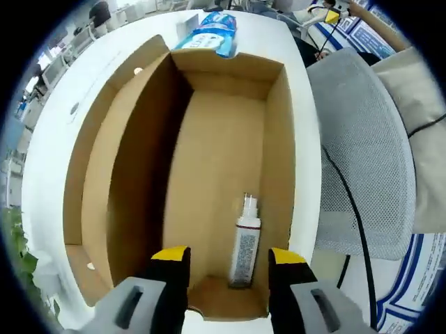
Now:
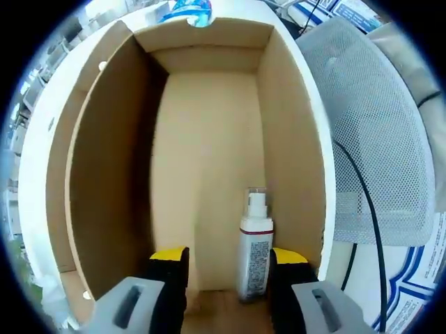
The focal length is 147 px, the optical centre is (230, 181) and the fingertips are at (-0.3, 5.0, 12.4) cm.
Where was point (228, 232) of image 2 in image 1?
[226, 226]
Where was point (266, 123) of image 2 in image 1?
[266, 144]
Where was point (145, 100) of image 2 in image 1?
[172, 110]
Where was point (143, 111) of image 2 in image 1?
[170, 120]
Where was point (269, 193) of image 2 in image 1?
[260, 199]
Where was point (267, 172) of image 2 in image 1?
[261, 181]
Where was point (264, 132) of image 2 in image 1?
[264, 150]
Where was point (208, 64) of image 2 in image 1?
[227, 88]
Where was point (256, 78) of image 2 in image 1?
[265, 105]
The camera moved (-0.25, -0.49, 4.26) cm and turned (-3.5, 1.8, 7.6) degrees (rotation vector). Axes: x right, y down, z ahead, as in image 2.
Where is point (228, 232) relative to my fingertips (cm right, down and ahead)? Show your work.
Match in image 1: (226, 226)
Lens distortion: small
Without the rotation = (226, 226) rotated by (3.5, -1.8, -7.6) degrees = (227, 217)
Parallax in y = 217 - 232 = -15 px
Pixels from centre = 217 - 181 = 36 px
Depth = (focal length · move down - pixels from centre · move ahead) / parallax = (147 · (-0.49) - 36 · 4.26) / (-15) = (-72.03 - 153.36) / (-15) = -225.39 / (-15) = 15.0 cm
Right of the camera ≈ -0.1 cm
Down from the camera ≈ 5.4 cm
Offset = (right, down, depth) - fingertips = (-0.1, 5.4, 15.0) - (-0.3, 5.0, 12.4) = (0.2, 0.4, 2.6) cm
Would closing now pinch that exact spot? no
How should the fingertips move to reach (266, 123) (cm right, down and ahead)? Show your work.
Match in image 1: (266, 144)
Lens distortion: small
Without the rotation = (266, 144) rotated by (3.5, -1.8, -7.6) degrees = (256, 130)
Parallax in x = 256 - 266 = -10 px
Pixels from centre = 256 - 230 = 26 px
Depth = (focal length · move right - pixels from centre · move ahead) / parallax = (147 · (-0.25) - 26 · 4.26) / (-10) = (-36.75 - 110.76) / (-10) = -147.51 / (-10) = 14.8 cm
Right of the camera ≈ 4.0 cm
Down from the camera ≈ -6.3 cm
Offset = (right, down, depth) - fingertips = (4.0, -6.3, 14.8) - (-0.3, 5.0, 12.4) = (4.3, -11.3, 2.4) cm
Would closing now pinch that exact spot? no
